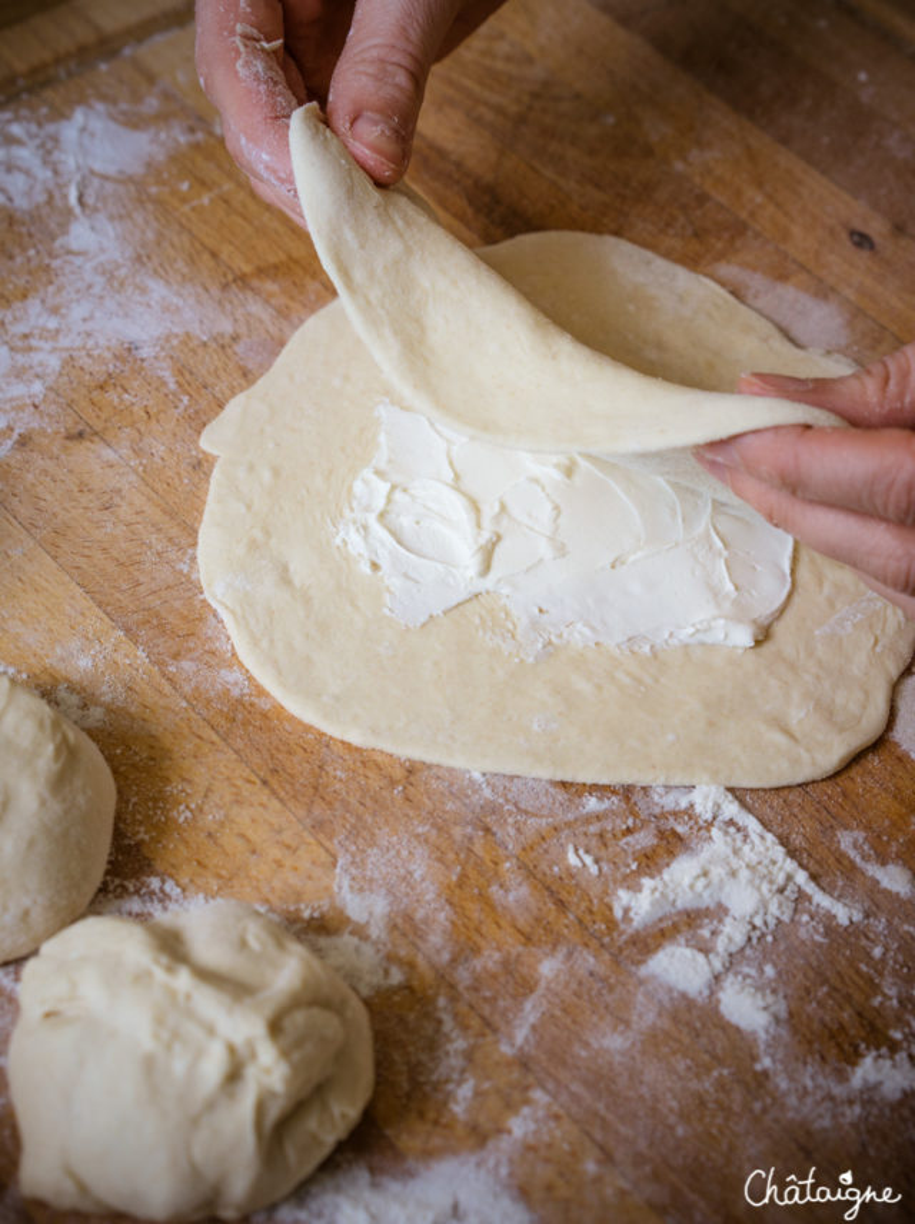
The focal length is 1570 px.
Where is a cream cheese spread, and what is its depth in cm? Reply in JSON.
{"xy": [561, 544], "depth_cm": 47.3}
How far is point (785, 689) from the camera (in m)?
0.469
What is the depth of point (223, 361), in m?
0.529
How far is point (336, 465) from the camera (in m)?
0.494
